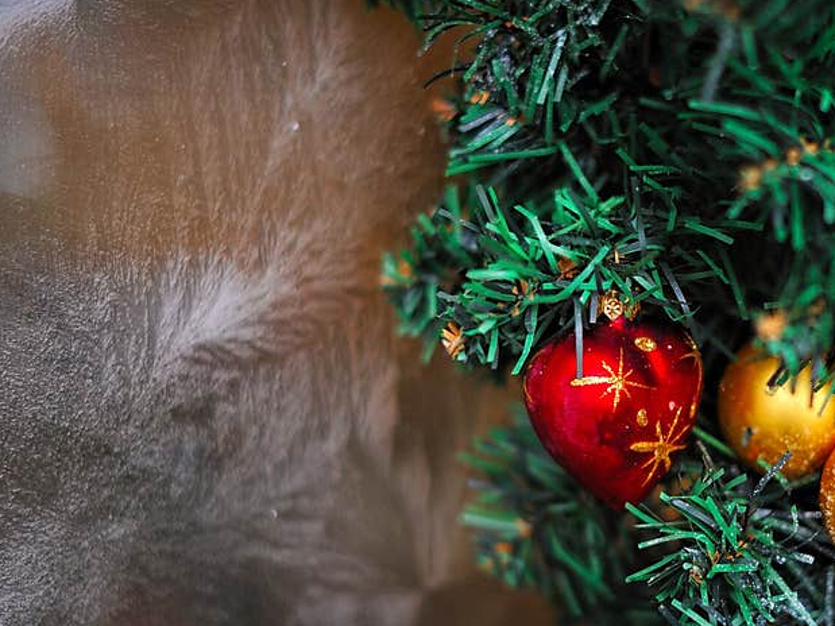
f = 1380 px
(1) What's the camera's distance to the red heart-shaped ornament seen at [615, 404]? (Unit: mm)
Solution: 454 mm
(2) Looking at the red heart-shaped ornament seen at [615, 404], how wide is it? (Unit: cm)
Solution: 5.8 cm
